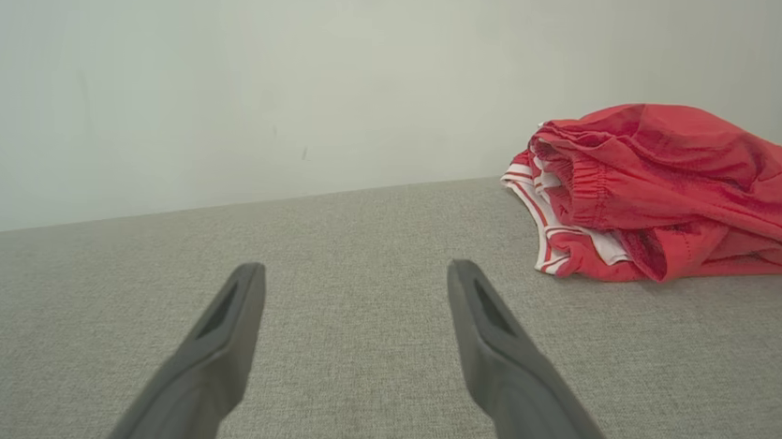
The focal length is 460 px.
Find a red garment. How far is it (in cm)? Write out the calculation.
Position in the image: (715, 202)
Edge pixels: (717, 118), (723, 274)
Size in the image = √((723 − 717)² + (274 − 118)²) = 156 px
Real size ≈ 9.3 cm
Depth = focal length × real size / size in the image = 460 × 9.3 / 156 = 27.4 cm
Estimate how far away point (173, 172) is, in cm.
63.8
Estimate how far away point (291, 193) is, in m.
0.648
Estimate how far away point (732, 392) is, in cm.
21.0
